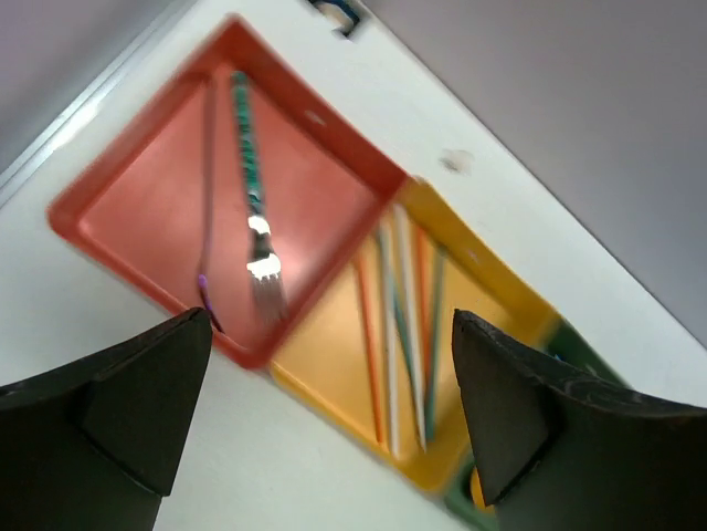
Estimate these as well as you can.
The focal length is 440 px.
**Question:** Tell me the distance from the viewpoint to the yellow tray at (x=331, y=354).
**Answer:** roughly 0.394 metres

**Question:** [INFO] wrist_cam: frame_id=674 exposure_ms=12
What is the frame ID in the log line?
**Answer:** 674

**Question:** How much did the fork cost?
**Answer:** I can't tell the fork's price from a photo.

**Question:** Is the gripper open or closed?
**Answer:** It is open.

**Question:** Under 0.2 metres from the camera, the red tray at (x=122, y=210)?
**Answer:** no

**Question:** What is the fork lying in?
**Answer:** The fork is lying in the red tray.

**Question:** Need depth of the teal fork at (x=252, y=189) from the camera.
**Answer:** roughly 0.373 metres

